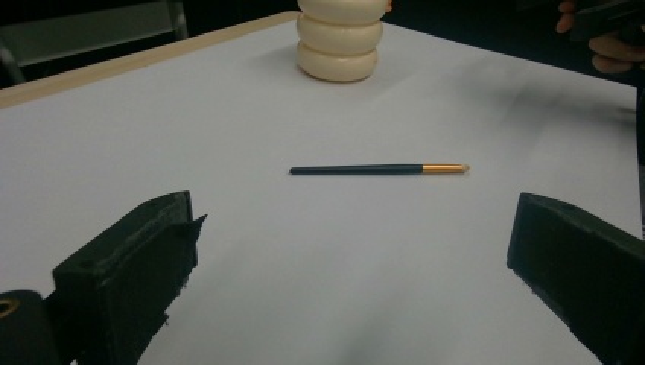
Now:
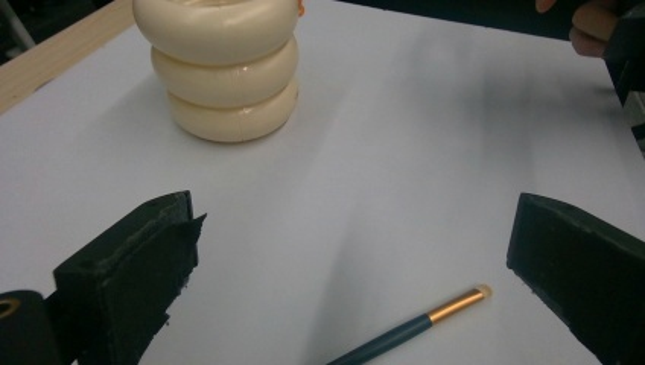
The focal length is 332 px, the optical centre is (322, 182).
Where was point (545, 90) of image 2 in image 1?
[572, 103]
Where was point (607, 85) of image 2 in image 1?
[631, 108]
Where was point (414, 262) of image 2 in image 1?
[425, 153]
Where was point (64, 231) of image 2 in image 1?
[226, 96]
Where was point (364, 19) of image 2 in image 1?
[439, 44]
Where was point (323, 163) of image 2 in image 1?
[381, 102]
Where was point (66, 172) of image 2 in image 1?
[231, 75]
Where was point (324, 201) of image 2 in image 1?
[376, 116]
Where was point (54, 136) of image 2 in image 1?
[228, 61]
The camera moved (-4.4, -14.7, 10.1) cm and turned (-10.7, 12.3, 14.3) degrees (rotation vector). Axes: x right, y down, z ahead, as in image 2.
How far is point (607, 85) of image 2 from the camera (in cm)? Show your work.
In image 1: (631, 108)
Lens distortion: small
Without the rotation = (631, 108) rotated by (10.7, -12.3, -14.3) degrees = (505, -5)
Parallax in x = 505 − 607 = -102 px
Pixels from centre = 505 − 322 = 183 px
Depth = (focal length × move right − pixels from centre × move ahead) ÷ parallax = (332 × (-4.4) − 183 × 10.1) ÷ (-102) = (-1460.8 − 1848.3) ÷ (-102) = -3309.1 ÷ (-102) = 32.4 cm
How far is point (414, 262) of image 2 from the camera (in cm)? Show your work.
In image 1: (425, 153)
Lens distortion: small
Without the rotation = (425, 153) rotated by (10.7, -12.3, -14.3) degrees = (336, 75)
Parallax in y = 75 − 262 = -187 px
Pixels from centre = 75 − 182 = -107 px
Depth = (focal length × move down − pixels from centre × move ahead) ÷ parallax = (332 × (-14.7) − (-107) × 10.1) ÷ (-187) = (-4880.4 − (-1080.7)) ÷ (-187) = -3799.7 ÷ (-187) = 20.3 cm
